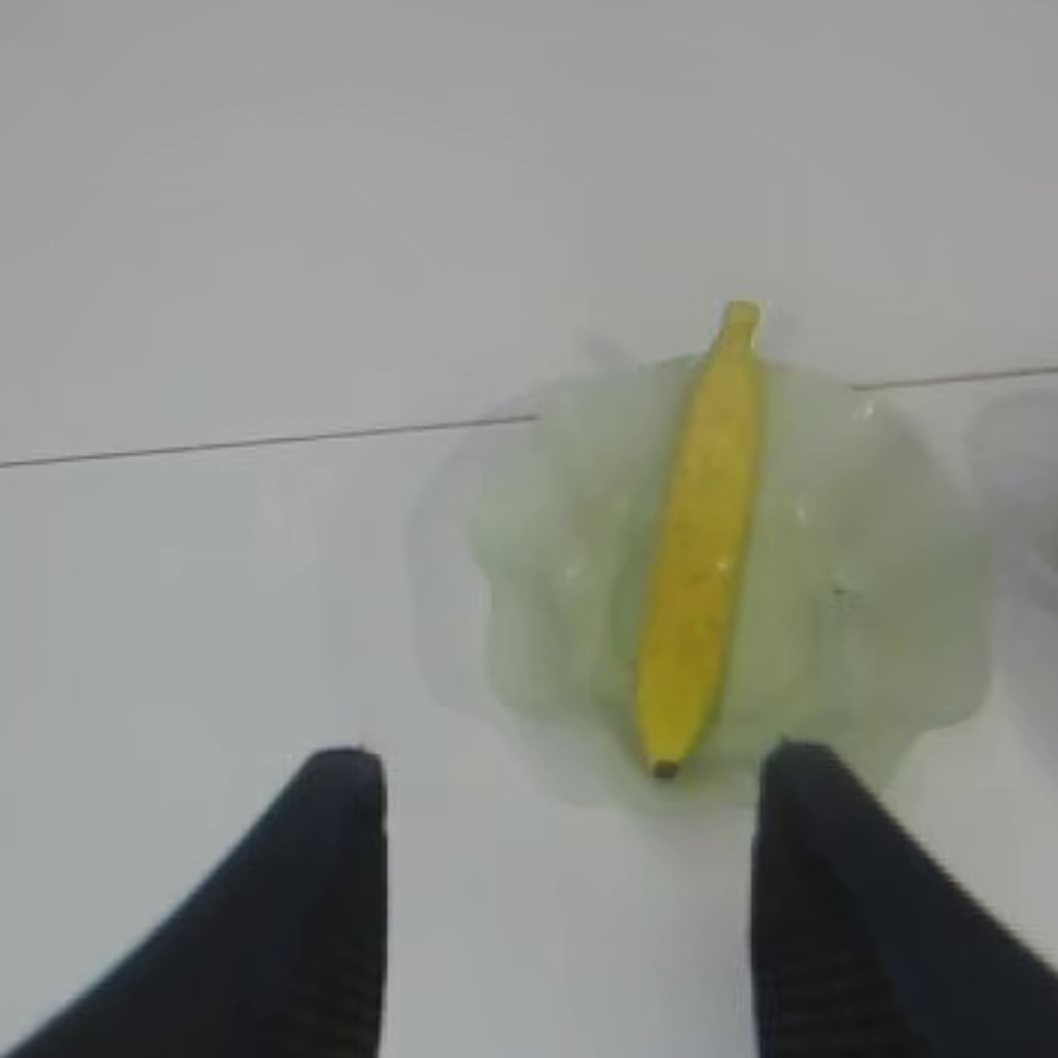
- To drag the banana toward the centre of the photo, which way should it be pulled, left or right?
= left
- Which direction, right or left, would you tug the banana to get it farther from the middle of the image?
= right
